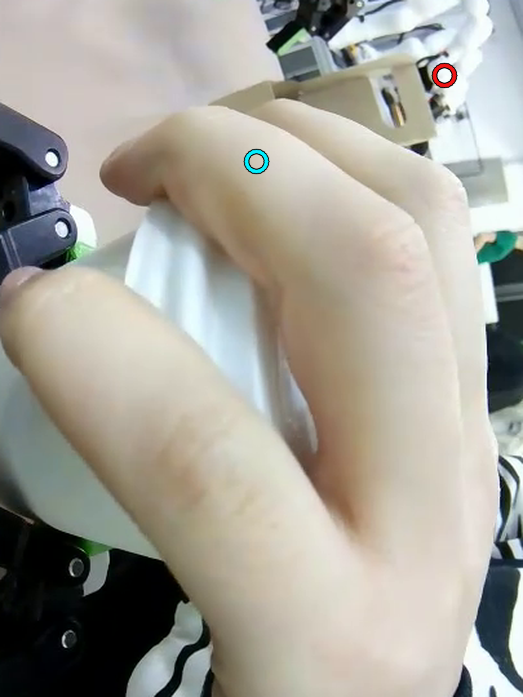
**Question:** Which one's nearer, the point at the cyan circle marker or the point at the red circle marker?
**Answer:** the point at the cyan circle marker

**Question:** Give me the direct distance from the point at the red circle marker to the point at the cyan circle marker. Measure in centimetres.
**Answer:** around 218.7 cm

